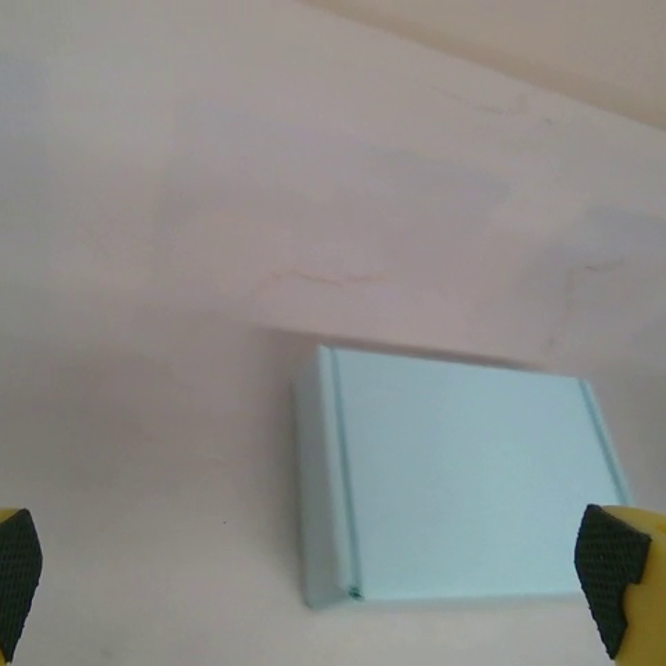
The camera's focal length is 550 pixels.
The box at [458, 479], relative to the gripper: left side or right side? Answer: My answer: right.
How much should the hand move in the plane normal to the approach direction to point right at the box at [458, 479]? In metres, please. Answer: It's 0.066 m to the right and 0.086 m down in the gripper's frame.
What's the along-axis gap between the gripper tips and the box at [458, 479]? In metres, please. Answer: 0.114 m ahead.
